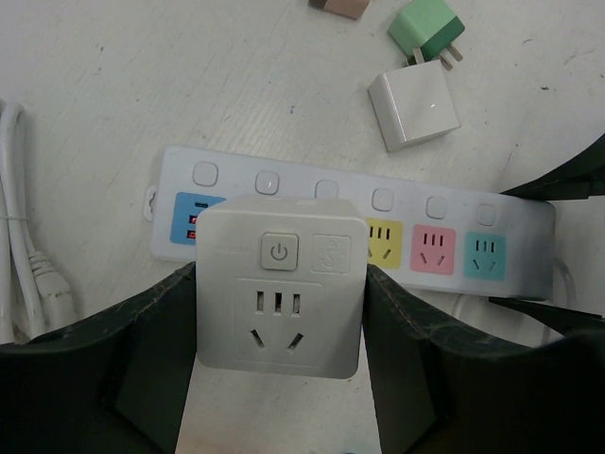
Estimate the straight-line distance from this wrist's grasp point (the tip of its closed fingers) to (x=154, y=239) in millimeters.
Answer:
131

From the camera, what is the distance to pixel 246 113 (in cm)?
28.7

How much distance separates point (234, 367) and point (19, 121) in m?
0.235

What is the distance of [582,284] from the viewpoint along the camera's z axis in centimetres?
32.9

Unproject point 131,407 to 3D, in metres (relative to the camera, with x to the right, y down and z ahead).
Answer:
(-0.037, 0.040, 0.084)

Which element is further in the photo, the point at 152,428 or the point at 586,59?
the point at 586,59

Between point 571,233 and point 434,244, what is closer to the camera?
point 434,244

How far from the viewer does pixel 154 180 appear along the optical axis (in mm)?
273

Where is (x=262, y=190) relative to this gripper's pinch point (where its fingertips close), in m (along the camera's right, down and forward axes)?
(-0.017, -0.044, 0.107)

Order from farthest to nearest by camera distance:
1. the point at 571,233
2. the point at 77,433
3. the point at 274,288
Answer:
the point at 571,233
the point at 274,288
the point at 77,433

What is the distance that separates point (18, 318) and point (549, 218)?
37.8 cm

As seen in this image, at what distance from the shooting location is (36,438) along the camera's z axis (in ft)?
0.193

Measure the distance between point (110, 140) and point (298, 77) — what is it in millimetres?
151

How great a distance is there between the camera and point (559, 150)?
1.090 feet

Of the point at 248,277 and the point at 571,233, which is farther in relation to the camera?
the point at 571,233

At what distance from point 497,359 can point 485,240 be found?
0.260 metres

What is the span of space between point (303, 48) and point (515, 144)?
203mm

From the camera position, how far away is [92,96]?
0.882ft

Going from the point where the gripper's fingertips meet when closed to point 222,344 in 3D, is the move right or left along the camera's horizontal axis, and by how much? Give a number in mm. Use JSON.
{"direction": "left", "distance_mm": 20}

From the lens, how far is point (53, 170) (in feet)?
0.859

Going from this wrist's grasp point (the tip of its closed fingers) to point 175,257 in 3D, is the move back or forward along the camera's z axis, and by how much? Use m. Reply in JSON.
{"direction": "forward", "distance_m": 0.099}

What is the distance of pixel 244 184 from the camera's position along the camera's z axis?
255 millimetres

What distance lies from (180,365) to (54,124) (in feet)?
0.765

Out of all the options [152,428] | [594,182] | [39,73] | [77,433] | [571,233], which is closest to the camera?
[77,433]

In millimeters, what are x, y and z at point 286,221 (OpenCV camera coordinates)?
(-3, -3, 124)

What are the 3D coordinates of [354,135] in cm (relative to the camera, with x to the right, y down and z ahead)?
(4.8, -7.7, 30.1)

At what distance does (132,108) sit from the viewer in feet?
0.896
